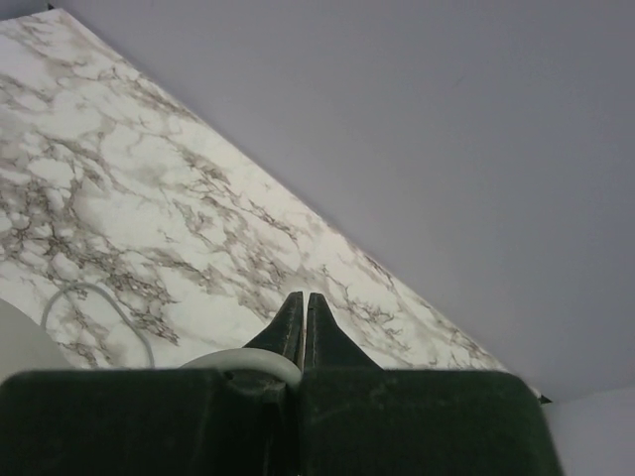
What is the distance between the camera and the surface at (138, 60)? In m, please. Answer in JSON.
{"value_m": 0.686}
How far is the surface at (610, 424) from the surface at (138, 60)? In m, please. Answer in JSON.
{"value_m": 1.003}
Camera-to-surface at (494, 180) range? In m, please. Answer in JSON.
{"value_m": 0.522}
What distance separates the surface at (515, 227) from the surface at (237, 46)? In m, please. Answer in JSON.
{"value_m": 0.486}
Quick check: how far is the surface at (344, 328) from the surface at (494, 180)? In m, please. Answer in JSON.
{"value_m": 0.305}
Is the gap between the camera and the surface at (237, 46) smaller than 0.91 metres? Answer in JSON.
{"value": true}
